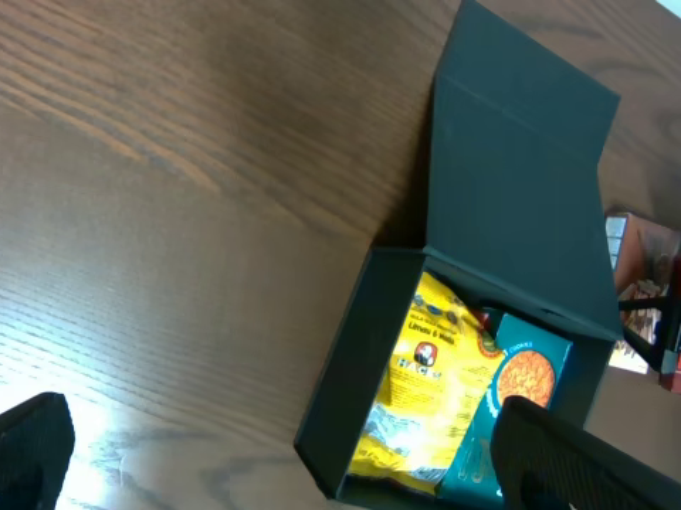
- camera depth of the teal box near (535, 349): 0.385 metres
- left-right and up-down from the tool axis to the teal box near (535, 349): 0.216 metres to the right; 0.167 metres down
